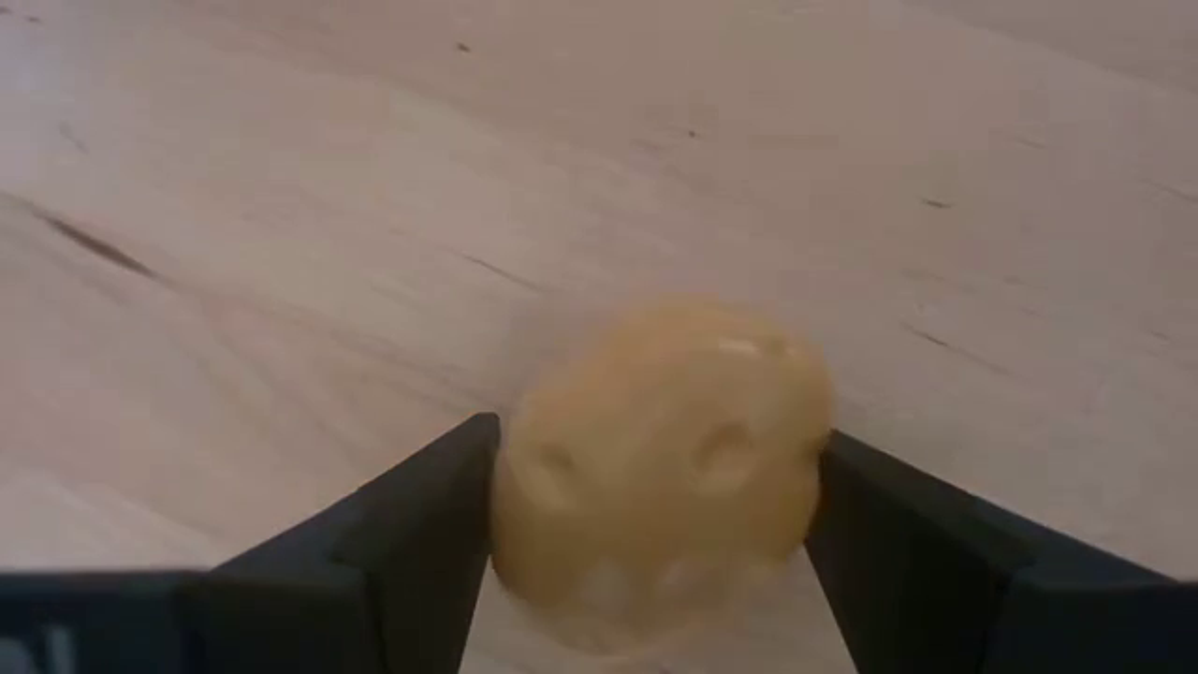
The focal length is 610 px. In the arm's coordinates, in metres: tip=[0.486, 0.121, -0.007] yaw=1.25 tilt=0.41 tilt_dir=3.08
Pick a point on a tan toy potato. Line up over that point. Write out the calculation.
Tan toy potato: pixel (659, 459)
Where the gripper would land: (657, 439)
Offset right in the image ≈ 0.001 m
Offset up in the image ≈ 0.000 m
Image right, in the arm's axes = (cos(yaw), sin(yaw)) = (cos(1.25), sin(1.25)) = (0.315, 0.949)
Image up, in the arm's axes = (-sin(yaw), cos(yaw)) = (-0.949, 0.315)
Move = offset right × image right + offset up × image up = 0.001 × (0.315, 0.949) + 0.000 × (-0.949, 0.315) = (0.000, 0.001) m
New position = tip + move = (0.486, 0.121) + (0.000, 0.001) = (0.486, 0.122) m
Distance to move = √(0.000² + 0.001²) = 0.001 m
Lined up already (within 0.02 m)? 0.001 < 0.02, so yes
